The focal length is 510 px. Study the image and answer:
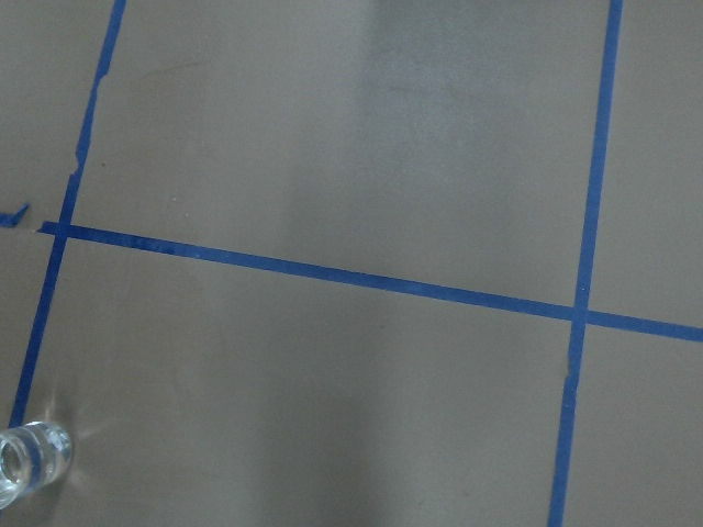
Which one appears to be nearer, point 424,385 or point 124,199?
point 424,385

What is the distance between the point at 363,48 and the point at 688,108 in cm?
25.6

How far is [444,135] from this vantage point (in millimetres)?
396

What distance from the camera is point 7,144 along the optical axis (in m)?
0.415

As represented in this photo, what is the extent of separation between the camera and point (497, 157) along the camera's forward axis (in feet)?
1.286

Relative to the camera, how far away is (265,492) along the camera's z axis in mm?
372

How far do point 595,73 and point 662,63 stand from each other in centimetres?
5.2

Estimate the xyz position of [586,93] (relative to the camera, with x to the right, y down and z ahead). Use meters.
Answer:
(0.181, -0.131, 0.394)

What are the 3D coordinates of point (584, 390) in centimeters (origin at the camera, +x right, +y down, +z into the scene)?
(16.8, 9.3, 36.8)

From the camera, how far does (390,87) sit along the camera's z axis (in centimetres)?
40.3

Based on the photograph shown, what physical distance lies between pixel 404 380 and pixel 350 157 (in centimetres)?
17.6

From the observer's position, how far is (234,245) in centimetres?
39.5

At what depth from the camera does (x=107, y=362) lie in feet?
1.276

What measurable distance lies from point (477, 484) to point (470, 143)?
0.254 m

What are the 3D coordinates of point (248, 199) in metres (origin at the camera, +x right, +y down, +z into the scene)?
(-0.082, -0.049, 0.398)

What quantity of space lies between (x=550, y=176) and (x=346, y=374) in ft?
0.710

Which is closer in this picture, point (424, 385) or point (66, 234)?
point (424, 385)

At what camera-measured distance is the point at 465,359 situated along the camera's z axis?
0.375m

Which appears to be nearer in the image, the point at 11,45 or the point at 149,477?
the point at 149,477

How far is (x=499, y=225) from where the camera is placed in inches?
15.19

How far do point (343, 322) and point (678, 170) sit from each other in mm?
278

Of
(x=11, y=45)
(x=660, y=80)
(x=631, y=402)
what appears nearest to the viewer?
(x=631, y=402)

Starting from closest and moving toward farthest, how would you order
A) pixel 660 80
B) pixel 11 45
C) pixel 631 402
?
pixel 631 402 < pixel 660 80 < pixel 11 45
